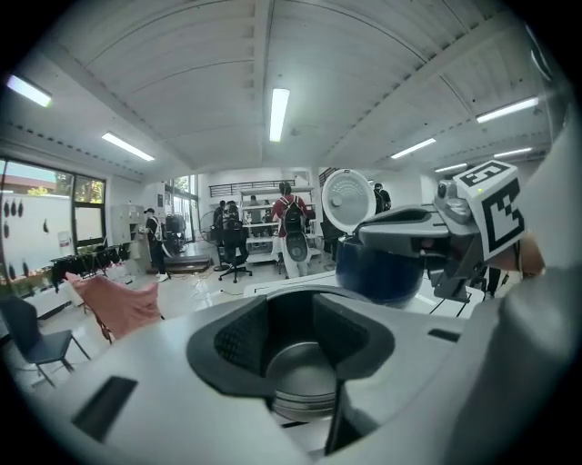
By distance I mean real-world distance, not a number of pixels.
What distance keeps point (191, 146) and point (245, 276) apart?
309.7 cm

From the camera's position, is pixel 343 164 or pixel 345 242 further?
pixel 343 164

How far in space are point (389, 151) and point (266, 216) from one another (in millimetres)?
4056

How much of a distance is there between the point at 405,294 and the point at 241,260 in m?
2.598

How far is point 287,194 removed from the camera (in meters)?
2.196

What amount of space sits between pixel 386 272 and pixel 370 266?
0.143ft

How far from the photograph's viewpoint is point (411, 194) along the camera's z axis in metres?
4.105

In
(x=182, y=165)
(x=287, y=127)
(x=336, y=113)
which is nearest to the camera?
(x=336, y=113)

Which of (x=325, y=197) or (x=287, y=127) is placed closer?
(x=325, y=197)

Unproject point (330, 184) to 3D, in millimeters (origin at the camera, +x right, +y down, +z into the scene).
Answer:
(163, -180, 530)

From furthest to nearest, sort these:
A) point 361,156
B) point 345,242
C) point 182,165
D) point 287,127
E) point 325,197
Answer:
point 361,156, point 182,165, point 287,127, point 325,197, point 345,242

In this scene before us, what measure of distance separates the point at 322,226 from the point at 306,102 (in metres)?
2.329

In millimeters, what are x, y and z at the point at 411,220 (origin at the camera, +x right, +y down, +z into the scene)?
(164, -12, 150)

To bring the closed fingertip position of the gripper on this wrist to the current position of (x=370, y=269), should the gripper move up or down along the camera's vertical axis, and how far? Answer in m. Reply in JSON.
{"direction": "down", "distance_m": 0.048}

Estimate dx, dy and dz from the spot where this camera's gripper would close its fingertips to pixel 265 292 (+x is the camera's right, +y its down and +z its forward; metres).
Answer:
(-0.113, 0.214, 0.428)

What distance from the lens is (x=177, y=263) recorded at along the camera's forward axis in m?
3.012

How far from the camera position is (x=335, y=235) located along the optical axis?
2758 mm

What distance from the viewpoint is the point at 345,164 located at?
4242 millimetres

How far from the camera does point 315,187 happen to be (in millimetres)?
3781

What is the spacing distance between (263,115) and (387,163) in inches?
175.90

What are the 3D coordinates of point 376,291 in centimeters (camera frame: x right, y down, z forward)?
(22.0, 16.0, 30.2)

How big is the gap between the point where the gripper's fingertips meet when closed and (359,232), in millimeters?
107

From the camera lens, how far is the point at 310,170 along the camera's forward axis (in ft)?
12.868

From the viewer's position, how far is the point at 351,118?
2090 mm

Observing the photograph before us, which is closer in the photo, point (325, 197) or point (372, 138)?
point (325, 197)

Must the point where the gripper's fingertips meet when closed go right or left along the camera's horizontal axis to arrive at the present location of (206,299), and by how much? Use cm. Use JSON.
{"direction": "left", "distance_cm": 129.3}

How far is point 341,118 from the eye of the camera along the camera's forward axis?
2118 millimetres
